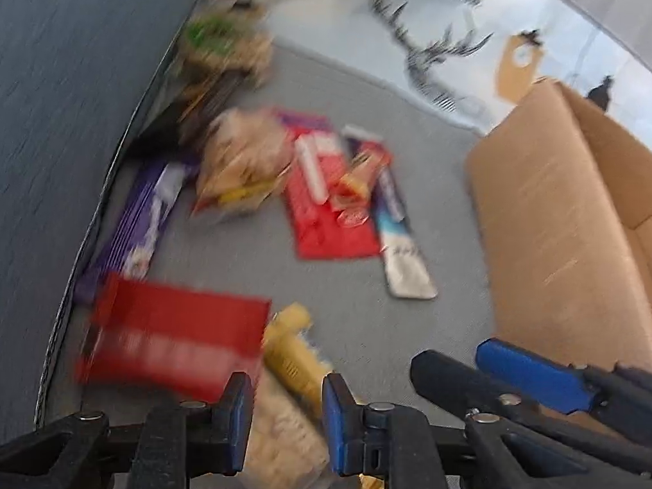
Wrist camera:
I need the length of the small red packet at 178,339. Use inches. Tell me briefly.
About 3.2 in, I think.
